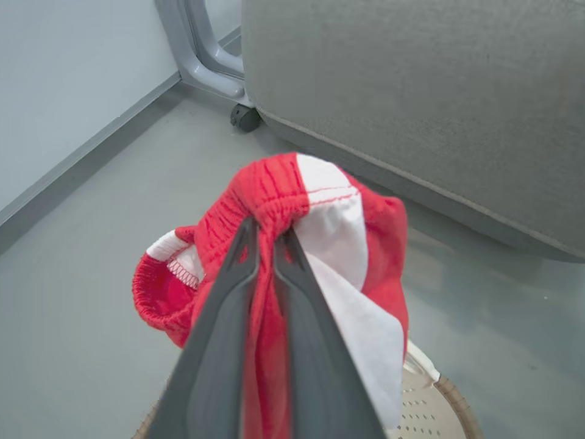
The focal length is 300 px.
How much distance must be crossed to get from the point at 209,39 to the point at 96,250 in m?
0.46

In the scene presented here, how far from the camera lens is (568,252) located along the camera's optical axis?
0.35 m

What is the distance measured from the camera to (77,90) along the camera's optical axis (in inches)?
16.53

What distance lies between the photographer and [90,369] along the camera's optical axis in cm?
36.4

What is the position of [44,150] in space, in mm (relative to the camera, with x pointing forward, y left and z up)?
(415, 387, 108)

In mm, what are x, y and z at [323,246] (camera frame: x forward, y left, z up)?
(103, -10, -9)

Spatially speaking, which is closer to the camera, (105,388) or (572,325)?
(105,388)

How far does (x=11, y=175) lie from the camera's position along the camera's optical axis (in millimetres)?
388

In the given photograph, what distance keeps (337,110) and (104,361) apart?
17.56 inches

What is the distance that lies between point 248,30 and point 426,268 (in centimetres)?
41.1

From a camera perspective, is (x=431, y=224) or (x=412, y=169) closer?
(x=412, y=169)

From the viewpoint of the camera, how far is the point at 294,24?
0.33 meters

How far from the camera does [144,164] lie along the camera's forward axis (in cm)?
54.3

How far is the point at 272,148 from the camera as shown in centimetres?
56.7

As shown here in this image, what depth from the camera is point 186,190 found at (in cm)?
51.5

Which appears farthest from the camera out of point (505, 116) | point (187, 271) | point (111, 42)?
point (111, 42)

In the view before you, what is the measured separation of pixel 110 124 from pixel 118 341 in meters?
0.37

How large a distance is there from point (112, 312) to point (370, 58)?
0.46 m

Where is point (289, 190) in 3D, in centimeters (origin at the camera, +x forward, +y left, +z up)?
(9.6, 0.1, 0.9)

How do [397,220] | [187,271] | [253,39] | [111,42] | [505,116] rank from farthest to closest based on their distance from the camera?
[111,42], [253,39], [505,116], [187,271], [397,220]

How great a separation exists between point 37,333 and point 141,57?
1.564ft

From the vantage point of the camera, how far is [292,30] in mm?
336

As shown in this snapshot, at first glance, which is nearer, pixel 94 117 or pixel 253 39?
pixel 253 39
